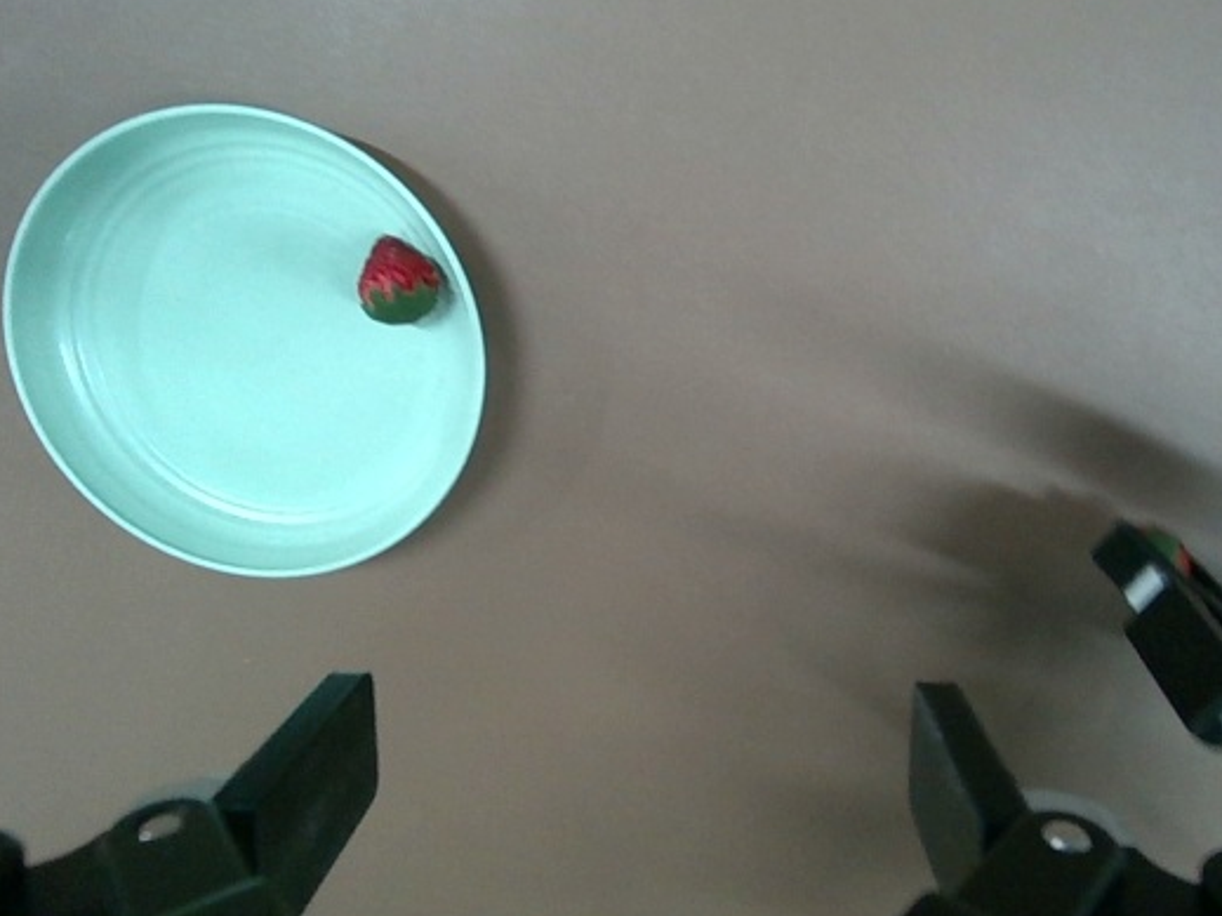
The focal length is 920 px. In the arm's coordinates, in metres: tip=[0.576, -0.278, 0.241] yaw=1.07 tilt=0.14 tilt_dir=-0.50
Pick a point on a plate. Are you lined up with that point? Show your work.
Plate: pixel (130, 425)
Where the gripper would land: (678, 401)
Error right in the image ≈ -0.242 m
Error up in the image ≈ -0.006 m
Image right, in the arm's axes = (cos(yaw), sin(yaw)) = (cos(1.07), sin(1.07)) = (0.480, 0.877)
Image up, in the arm's axes = (-sin(yaw), cos(yaw)) = (-0.877, 0.480)
Move = error right × image right + error up × image up = -0.242 × (0.480, 0.877) + (-0.006) × (-0.877, 0.480) = (-0.111, -0.215) m
Target = tip + move = (0.576, -0.278) + (-0.111, -0.215) = (0.465, -0.493) m
Distance to move = √((-0.111)² + (-0.215)²) = 0.242 m
Lined up (within 0.02 m)? 0.242 ≥ 0.02, so no
